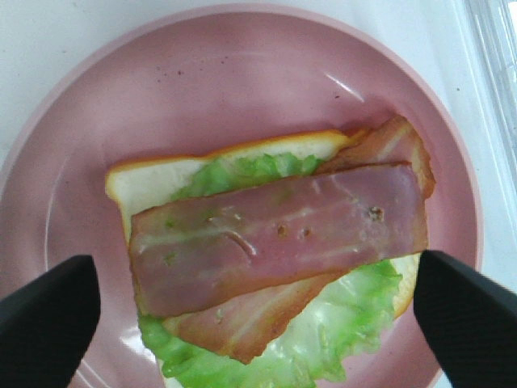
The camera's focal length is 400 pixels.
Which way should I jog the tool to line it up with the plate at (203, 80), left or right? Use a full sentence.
Relative to the gripper, the plate at (203, 80) is on the left.
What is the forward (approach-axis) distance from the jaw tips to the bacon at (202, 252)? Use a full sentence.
In the pointing direction, the distance still to close between the jaws and the bacon at (202, 252) is 0.03 m.
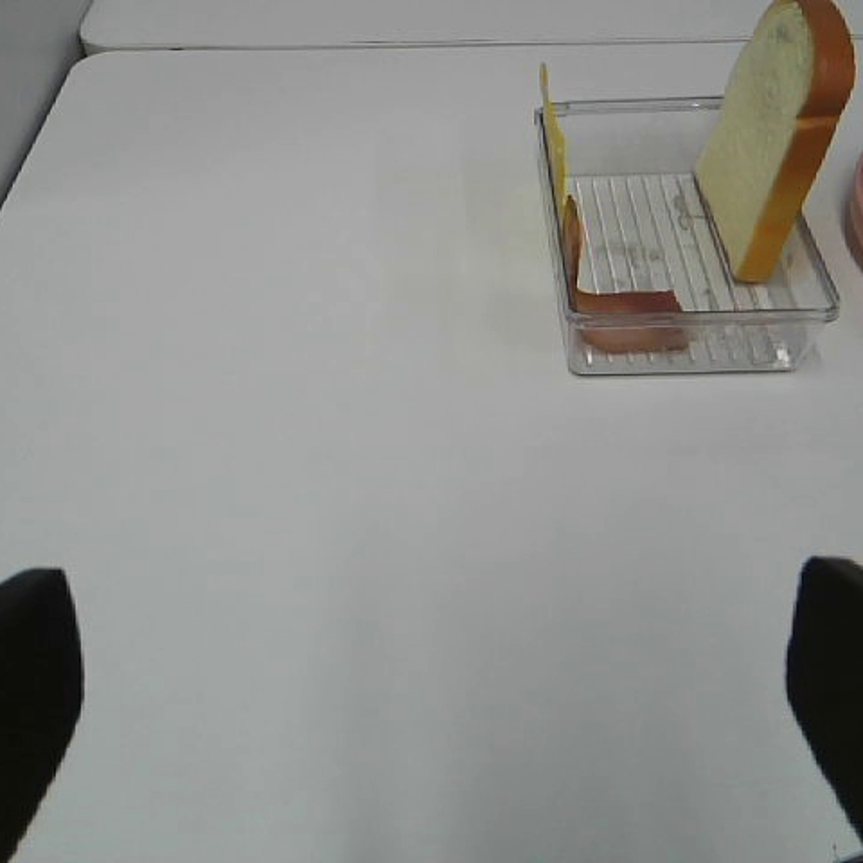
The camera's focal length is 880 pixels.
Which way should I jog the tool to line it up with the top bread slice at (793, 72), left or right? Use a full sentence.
Relative to the gripper, the top bread slice at (793, 72) is on the right.
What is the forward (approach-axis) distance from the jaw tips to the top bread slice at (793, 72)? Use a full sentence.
In the pointing direction, the distance still to close between the jaws and the top bread slice at (793, 72) is 0.37 m.
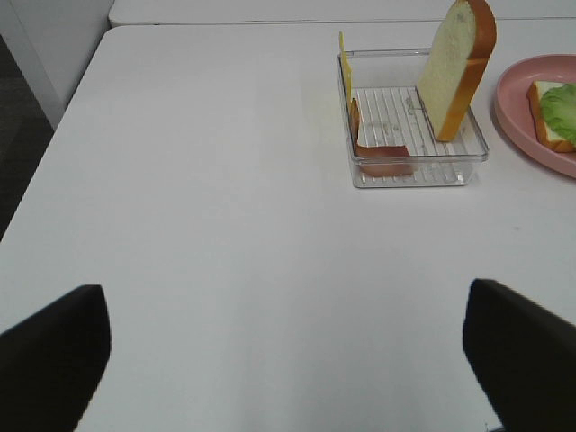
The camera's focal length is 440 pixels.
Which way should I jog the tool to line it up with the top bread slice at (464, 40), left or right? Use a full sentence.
Relative to the gripper, the top bread slice at (464, 40) is on the right.
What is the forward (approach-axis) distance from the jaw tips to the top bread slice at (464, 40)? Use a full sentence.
In the pointing direction, the distance still to close between the jaws and the top bread slice at (464, 40) is 0.37 m.
